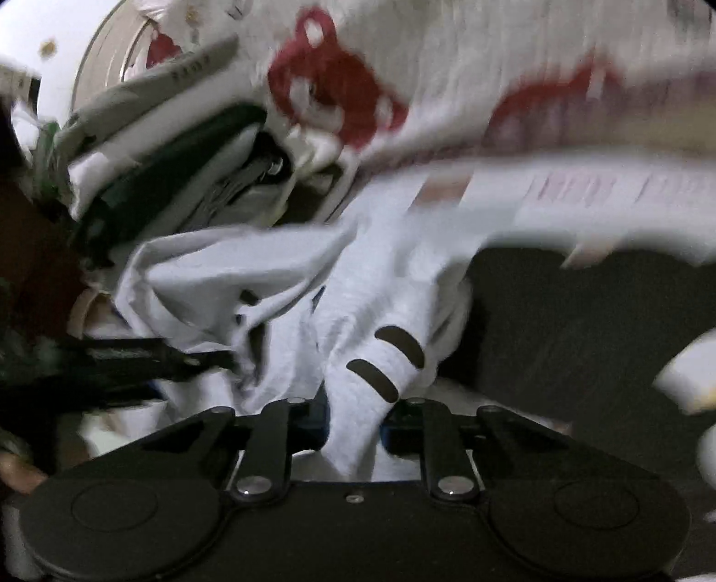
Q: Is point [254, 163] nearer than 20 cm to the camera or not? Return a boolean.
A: false
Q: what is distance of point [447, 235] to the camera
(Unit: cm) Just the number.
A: 31.8
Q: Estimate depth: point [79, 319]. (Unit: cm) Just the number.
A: 50.4
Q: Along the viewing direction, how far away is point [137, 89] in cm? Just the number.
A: 24.1
